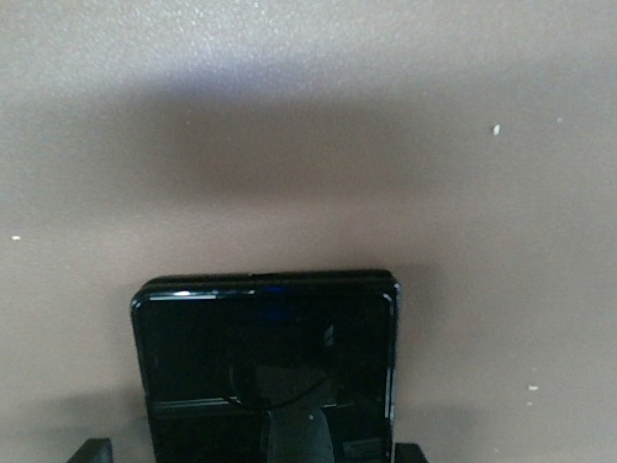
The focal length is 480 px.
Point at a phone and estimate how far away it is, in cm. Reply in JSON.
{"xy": [268, 367], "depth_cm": 13.1}
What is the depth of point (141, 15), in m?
0.106
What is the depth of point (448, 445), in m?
0.154
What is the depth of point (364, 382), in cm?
13.3
